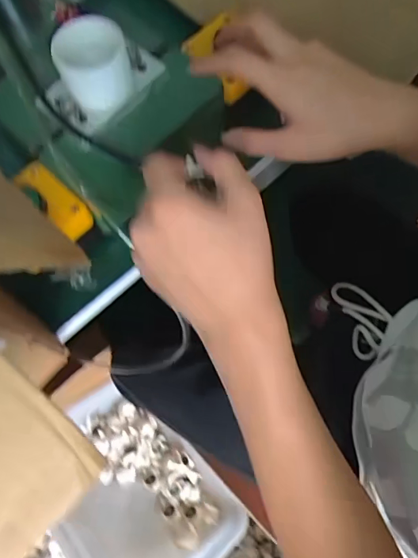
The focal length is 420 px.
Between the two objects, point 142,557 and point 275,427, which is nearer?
point 275,427

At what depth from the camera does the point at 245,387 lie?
0.253 metres

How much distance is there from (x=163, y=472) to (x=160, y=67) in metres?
0.684

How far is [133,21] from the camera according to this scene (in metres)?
0.392

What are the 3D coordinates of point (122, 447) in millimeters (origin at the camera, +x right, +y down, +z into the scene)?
(-161, 313, 776)

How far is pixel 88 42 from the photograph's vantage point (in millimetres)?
325

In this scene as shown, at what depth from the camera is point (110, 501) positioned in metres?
0.740

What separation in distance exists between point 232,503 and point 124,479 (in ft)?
0.653

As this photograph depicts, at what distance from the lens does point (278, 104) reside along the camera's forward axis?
0.306m

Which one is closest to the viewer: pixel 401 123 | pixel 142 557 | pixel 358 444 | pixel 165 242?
pixel 165 242

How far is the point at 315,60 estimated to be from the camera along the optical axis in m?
0.304

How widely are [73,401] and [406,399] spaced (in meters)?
0.614

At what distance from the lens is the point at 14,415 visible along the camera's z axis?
0.585 feet

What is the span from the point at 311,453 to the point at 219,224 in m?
0.143

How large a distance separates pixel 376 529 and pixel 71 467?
199 mm

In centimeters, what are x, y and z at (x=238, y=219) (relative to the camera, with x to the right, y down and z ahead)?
(1.7, -3.3, 23.6)

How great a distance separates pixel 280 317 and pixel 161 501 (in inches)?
24.63

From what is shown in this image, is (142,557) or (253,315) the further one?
(142,557)

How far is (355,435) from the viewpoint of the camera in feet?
1.405

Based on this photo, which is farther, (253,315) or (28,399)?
(253,315)

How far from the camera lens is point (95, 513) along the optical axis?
72.8cm

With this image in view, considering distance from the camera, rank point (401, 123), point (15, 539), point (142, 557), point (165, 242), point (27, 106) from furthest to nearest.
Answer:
point (142, 557) > point (27, 106) > point (401, 123) > point (165, 242) > point (15, 539)

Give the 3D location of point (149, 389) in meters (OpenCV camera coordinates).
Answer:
(-0.081, 0.152, 0.573)
